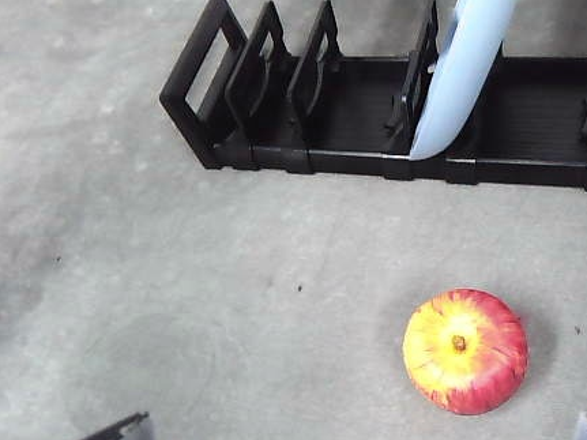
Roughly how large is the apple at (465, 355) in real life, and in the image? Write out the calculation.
Physical size: about 7.0 cm
Edges: (465, 289), (465, 413)
Apparent size = 413 - 289 = 124 px
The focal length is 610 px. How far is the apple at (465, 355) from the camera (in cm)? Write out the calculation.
Depth = focal length * physical size / apparent size = 610 * 7.0 / 124 = 34.4 cm
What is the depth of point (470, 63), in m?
0.334
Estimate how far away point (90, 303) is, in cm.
48.1
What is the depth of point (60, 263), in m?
0.507
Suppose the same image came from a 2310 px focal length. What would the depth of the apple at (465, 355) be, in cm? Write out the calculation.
Depth = focal length * physical size / apparent size = 2310 * 7.0 / 124 = 130.4 cm
